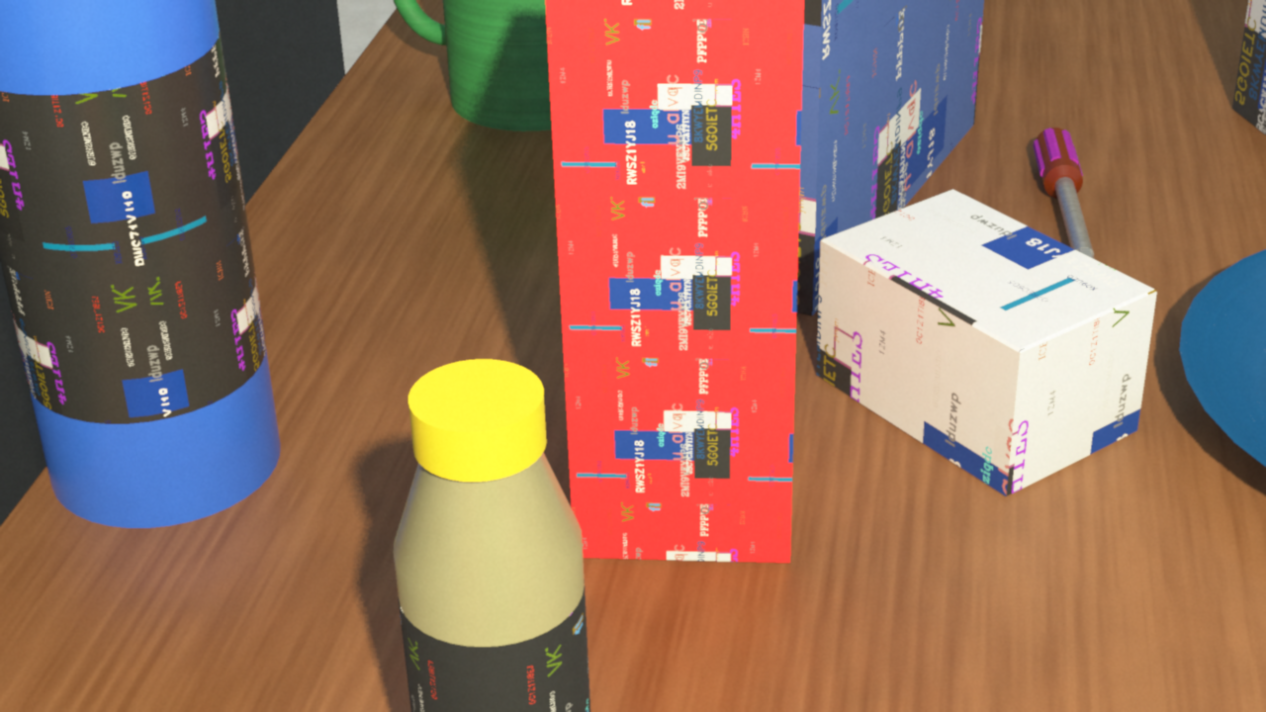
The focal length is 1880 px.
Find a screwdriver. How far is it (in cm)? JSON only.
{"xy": [1063, 182], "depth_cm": 76.9}
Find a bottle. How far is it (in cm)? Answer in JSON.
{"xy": [489, 551], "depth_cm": 41.6}
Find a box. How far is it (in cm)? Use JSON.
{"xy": [983, 338], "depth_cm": 58.7}
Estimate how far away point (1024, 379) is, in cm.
58.2
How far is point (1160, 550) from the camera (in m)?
0.58
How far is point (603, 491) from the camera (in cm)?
56.7
